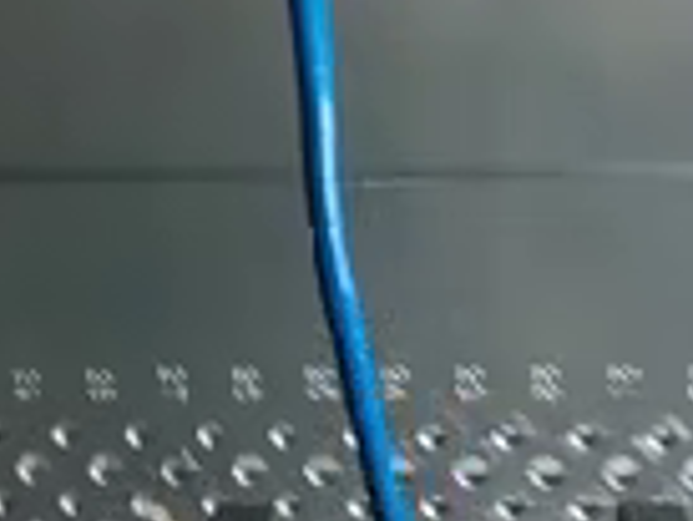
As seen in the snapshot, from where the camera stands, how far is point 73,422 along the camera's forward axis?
0.412 metres

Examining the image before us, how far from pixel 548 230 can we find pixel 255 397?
9.0 cm

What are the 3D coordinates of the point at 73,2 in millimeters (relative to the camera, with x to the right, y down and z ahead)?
(-67, -63, 385)

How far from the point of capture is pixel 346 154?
1.267 feet

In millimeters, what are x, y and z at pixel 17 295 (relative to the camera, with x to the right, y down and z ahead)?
(-86, 10, 405)

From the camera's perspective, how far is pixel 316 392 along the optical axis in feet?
1.316

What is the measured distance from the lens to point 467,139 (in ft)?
1.250

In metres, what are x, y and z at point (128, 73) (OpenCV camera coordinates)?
(-0.054, -0.046, 0.388)

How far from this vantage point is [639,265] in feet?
1.255

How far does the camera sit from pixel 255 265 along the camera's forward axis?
395 mm

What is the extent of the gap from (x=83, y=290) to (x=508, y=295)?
111 mm

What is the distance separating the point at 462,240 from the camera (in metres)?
0.387

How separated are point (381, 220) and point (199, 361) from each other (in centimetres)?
6.2

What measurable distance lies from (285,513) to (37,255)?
95 mm

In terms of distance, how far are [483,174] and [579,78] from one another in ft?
0.109

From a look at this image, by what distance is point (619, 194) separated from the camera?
0.379 metres

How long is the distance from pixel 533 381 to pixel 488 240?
40 millimetres

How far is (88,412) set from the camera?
0.411 metres
